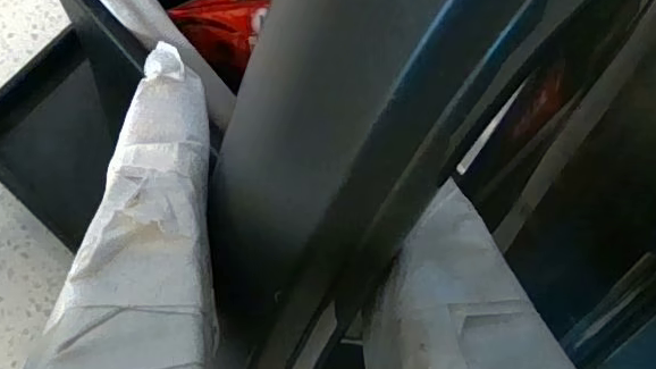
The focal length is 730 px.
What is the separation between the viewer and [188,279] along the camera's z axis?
83mm

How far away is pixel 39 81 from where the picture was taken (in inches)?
13.12

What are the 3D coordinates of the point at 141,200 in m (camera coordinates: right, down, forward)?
(-0.024, 0.002, 0.090)

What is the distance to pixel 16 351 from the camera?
0.302 metres

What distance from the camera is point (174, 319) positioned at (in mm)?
78

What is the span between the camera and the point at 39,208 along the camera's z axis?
0.312m

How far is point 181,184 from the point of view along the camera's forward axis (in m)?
0.093

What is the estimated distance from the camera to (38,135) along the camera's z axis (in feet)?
1.083

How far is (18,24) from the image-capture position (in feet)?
1.169

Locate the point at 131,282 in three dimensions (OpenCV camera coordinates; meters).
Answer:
(-0.022, 0.011, 0.081)

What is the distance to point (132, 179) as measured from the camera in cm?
9.2
